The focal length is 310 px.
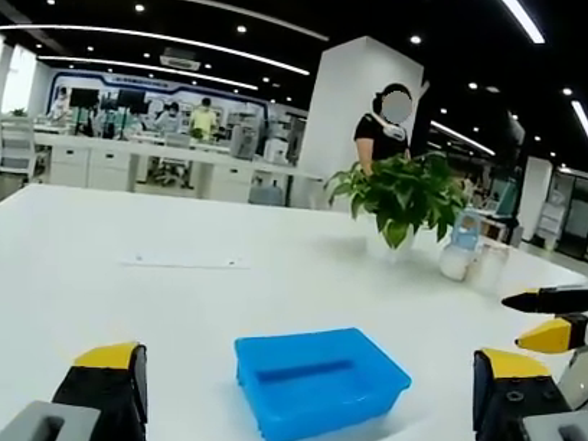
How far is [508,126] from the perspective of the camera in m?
1.60

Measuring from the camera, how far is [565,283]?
0.88m

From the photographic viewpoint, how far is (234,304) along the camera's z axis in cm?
48.4

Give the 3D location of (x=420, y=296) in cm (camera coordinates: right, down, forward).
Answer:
(28.7, 17.8, 64.3)

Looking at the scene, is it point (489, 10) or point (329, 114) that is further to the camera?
point (329, 114)

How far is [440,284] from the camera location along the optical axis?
0.73 meters

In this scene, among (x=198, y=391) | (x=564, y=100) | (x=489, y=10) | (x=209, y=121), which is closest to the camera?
(x=198, y=391)

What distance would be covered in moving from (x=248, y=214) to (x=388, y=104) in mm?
1239

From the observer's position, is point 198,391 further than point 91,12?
No

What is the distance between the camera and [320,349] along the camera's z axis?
0.36 meters

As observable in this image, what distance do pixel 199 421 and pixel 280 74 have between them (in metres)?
5.84

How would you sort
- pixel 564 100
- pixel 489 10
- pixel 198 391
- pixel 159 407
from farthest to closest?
pixel 564 100 → pixel 489 10 → pixel 198 391 → pixel 159 407

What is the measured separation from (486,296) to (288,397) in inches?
25.42

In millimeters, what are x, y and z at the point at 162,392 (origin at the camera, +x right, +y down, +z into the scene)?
(-143, 185, 266)

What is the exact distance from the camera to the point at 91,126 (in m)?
4.30

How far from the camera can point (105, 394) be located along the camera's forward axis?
0.06 m

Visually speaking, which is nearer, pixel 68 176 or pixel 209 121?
pixel 68 176

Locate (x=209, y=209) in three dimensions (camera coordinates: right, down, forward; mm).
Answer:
(-291, -35, 1019)

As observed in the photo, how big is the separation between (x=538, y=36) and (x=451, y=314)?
255.3 cm

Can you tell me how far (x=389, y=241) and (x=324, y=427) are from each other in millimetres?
599

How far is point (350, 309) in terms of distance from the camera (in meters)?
0.54

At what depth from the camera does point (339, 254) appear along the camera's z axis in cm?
83.7

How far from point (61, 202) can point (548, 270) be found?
1939mm
